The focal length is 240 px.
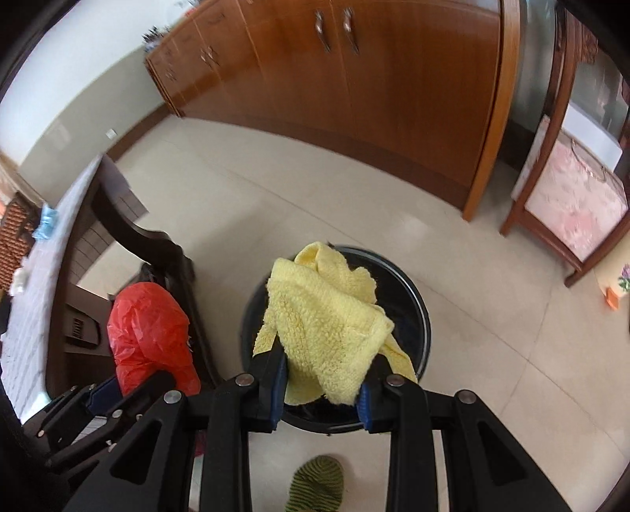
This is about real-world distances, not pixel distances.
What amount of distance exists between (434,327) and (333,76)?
70.3cm

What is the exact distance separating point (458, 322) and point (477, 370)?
12.3cm

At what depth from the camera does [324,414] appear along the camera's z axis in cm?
27.2

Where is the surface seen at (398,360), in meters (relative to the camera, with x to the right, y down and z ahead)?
(0.036, 0.039, 0.098)

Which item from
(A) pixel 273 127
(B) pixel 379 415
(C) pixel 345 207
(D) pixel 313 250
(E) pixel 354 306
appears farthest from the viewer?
(A) pixel 273 127

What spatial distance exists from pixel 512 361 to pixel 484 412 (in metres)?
0.550

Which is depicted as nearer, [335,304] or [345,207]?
[335,304]

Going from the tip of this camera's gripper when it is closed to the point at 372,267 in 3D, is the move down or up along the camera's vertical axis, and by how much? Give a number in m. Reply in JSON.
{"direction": "up", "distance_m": 0.042}

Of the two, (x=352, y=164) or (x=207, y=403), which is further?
(x=352, y=164)

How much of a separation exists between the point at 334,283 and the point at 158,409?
0.295 feet

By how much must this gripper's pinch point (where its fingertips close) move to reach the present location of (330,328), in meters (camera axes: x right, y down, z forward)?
(0.004, -0.015, -0.041)

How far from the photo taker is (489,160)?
0.398 m

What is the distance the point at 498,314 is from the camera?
1.497ft

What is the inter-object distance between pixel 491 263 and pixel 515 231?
169mm

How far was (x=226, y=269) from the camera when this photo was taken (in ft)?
2.192

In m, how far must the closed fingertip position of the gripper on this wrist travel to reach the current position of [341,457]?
0.439

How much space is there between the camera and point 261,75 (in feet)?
2.185

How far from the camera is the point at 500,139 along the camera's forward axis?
1.102 feet

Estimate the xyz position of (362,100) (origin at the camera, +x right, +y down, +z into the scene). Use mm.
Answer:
(123, -464, 529)

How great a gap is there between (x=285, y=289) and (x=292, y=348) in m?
0.025

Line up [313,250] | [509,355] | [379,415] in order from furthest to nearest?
[509,355] → [313,250] → [379,415]

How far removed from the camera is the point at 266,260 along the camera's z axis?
0.656 metres

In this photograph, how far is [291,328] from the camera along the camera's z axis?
95mm

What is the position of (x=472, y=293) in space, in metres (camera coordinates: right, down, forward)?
(0.375, 0.054, 0.497)

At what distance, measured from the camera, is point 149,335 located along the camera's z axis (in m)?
0.110

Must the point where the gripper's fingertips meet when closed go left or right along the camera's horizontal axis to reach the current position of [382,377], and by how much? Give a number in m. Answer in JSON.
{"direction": "right", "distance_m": 0.022}

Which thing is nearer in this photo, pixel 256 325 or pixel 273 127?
pixel 256 325
